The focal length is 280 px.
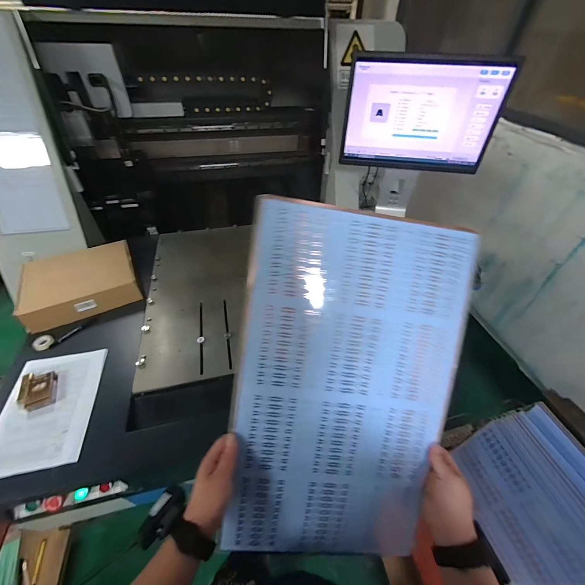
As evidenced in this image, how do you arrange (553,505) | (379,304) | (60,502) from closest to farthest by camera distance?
1. (379,304)
2. (553,505)
3. (60,502)

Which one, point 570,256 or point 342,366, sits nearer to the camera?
point 342,366

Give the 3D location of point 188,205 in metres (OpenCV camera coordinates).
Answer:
(-0.667, -0.558, 1.792)

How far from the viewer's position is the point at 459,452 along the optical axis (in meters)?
0.802

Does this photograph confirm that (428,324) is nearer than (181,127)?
Yes

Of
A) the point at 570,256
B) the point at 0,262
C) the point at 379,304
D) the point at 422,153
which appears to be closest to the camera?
the point at 379,304

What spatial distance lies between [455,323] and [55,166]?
1.252m

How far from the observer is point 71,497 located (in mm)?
655

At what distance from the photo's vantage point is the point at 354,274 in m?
0.431

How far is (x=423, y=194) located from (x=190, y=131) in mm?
1534

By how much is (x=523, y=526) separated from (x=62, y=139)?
5.530ft

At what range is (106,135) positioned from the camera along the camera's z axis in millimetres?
1116

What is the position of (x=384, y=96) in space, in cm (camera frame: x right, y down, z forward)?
(26.9, -57.2, 81.2)

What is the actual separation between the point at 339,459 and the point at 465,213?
1.855 meters

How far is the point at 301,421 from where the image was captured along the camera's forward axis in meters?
0.447

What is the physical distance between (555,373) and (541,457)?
3.374 feet

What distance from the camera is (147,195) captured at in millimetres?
1528

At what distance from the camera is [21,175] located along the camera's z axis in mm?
966

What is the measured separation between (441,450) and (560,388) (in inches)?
53.76

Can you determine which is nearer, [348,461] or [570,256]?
[348,461]

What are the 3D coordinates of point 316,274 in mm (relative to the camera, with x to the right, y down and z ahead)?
(36, -28, 425)

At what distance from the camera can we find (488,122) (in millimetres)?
813

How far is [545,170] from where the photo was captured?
52.35 inches
